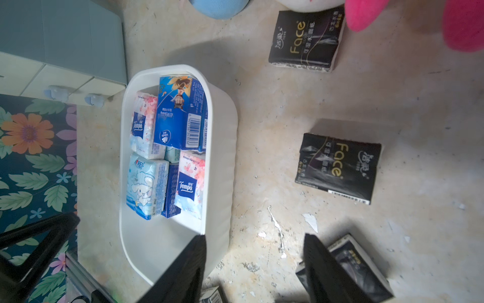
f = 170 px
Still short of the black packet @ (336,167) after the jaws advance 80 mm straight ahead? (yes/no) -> no
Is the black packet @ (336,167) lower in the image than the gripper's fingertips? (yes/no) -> no
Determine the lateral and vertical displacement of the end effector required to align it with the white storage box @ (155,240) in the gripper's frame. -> left: 140 mm and down: 140 mm
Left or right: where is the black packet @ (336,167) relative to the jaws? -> right
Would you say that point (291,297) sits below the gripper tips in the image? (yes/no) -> yes
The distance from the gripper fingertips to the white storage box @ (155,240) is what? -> about 225 mm
